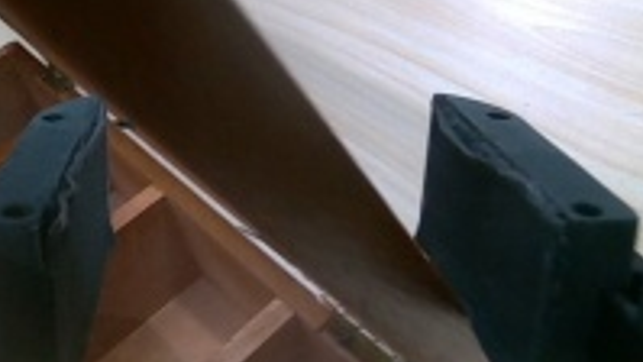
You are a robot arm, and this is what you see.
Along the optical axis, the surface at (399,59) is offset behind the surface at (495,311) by 9.7 in.
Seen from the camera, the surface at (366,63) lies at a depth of 13.3 in.
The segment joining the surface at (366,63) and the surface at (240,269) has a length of 6.1 in.
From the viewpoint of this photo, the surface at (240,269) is 8.5 in away.
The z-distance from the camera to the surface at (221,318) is 10.2 in.
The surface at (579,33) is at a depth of 13.0 in.
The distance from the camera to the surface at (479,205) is 3.6 in.
